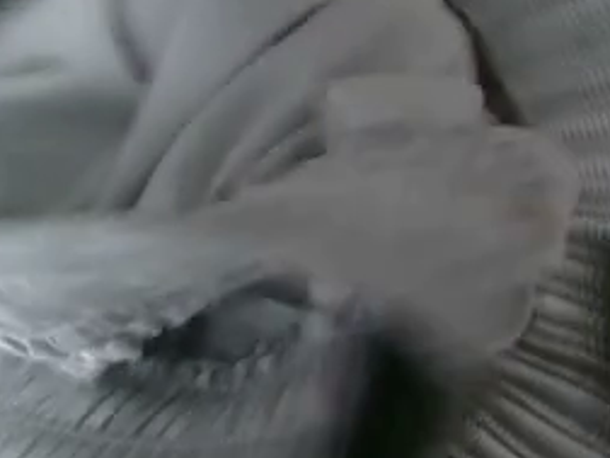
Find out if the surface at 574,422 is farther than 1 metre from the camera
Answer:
nope
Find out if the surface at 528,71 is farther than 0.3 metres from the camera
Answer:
yep
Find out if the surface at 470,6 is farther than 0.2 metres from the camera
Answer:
yep
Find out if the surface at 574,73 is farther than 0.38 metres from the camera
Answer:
yep
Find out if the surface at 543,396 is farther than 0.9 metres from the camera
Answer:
nope
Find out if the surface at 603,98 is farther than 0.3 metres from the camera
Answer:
yep
